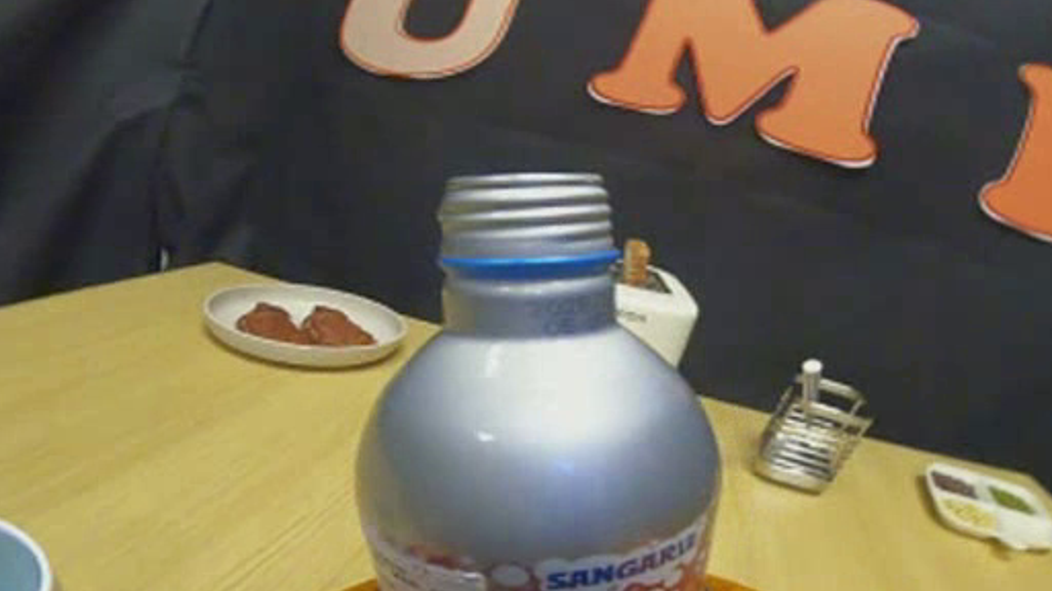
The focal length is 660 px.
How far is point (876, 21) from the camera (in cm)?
69.2
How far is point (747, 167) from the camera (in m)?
0.799
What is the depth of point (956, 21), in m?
0.652
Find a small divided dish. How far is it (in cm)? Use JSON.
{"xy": [993, 507], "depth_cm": 59.1}
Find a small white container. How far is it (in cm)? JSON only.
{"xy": [657, 306], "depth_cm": 58.5}
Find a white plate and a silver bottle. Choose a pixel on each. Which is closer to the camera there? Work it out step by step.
White plate: pixel (304, 325), depth ≈ 70.6 cm
Silver bottle: pixel (542, 495), depth ≈ 9.8 cm
Comparison: 9.8 < 70.6
Closer to the camera: silver bottle
